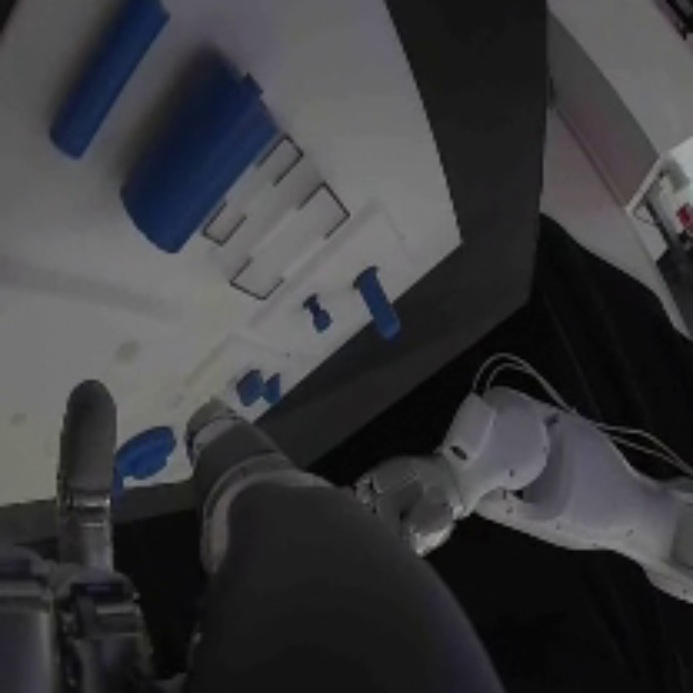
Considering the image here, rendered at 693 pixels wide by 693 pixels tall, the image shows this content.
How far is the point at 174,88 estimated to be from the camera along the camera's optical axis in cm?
15.5

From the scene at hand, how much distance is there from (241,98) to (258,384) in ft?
0.81

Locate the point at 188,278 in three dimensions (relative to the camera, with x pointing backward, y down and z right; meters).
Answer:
(-0.238, -0.032, -0.083)

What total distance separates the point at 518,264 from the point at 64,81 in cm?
57.0

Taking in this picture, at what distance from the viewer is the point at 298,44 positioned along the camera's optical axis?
0.578 feet

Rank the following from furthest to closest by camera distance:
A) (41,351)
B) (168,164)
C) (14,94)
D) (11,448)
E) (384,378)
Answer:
(384,378)
(11,448)
(41,351)
(168,164)
(14,94)

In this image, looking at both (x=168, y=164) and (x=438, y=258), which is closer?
(x=168, y=164)

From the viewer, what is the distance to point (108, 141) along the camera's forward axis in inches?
5.89

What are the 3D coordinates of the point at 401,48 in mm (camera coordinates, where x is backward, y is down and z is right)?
(-212, -112, 33)

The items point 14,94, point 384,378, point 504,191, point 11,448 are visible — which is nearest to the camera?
point 14,94

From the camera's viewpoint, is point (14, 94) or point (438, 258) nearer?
point (14, 94)

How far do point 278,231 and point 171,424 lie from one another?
0.20 metres

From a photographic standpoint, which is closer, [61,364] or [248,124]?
[248,124]

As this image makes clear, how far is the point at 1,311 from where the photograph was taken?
159 millimetres

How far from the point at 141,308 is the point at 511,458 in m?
0.44

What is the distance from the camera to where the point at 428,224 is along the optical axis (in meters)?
0.37

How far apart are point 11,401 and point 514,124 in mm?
365

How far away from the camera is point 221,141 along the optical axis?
0.488 feet

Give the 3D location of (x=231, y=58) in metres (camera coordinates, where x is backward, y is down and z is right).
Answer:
(-0.162, -0.088, -0.035)

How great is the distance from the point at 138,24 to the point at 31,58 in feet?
0.11

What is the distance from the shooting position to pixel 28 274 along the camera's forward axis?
16.0 centimetres

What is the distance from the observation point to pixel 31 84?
11.6 cm

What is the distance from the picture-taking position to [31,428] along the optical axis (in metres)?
0.23
